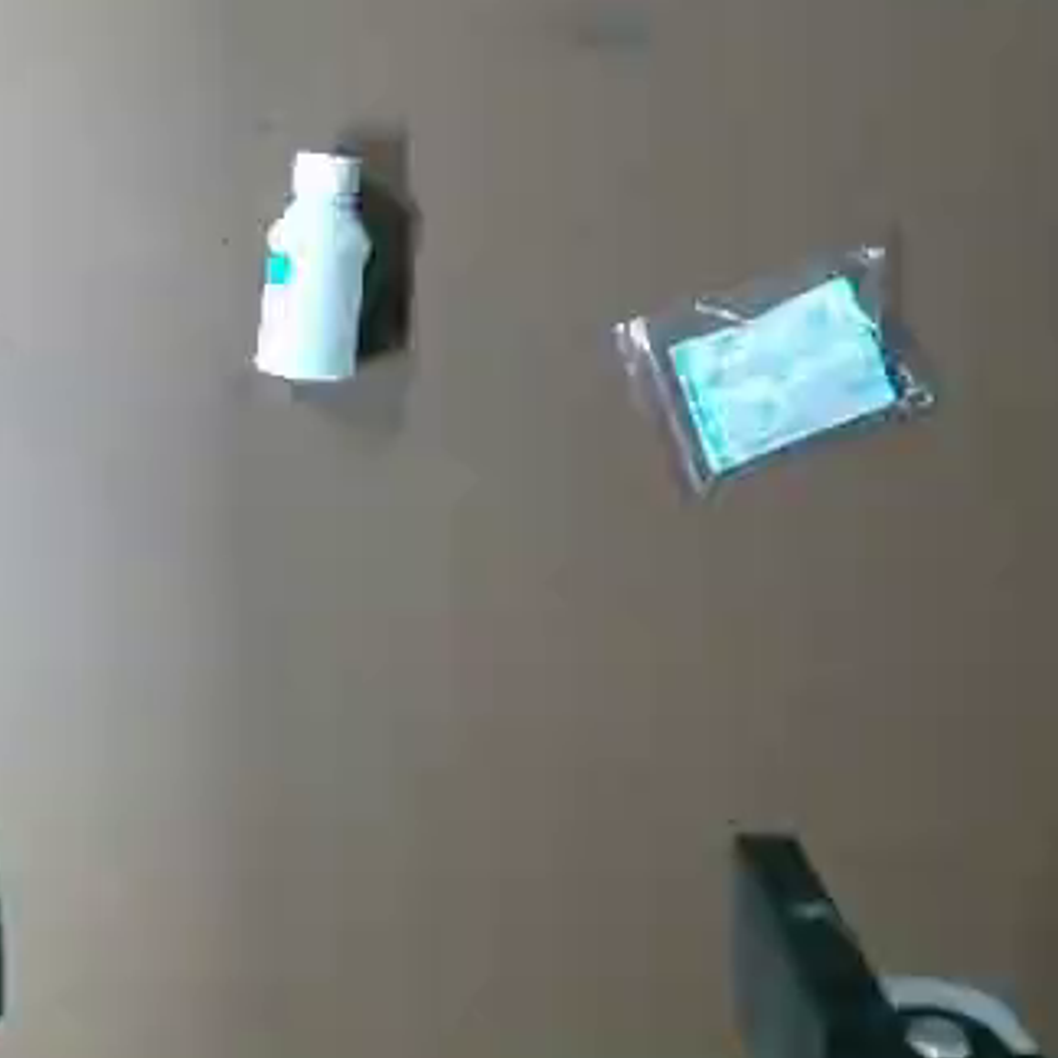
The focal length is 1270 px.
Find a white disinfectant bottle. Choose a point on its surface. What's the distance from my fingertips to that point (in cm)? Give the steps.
Where the fingertips would meet: pixel (375, 850), depth: about 15.6 cm
White disinfectant bottle: pixel (321, 240), depth: about 54.9 cm
Ahead = object depth - fingertip depth = 54.9 - 15.6 = 39.3 cm
Right of the fingertips: about -4.5 cm
Down from the fingertips: about -12.7 cm
Straight-line distance = sqrt(ahead^2 + right^2 + down^2) = sqrt(39.3^2 + (-4.5)^2 + (-12.7)^2) = 41.5 cm
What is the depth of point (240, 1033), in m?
0.657
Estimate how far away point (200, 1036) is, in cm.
65.8
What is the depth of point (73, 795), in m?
0.637
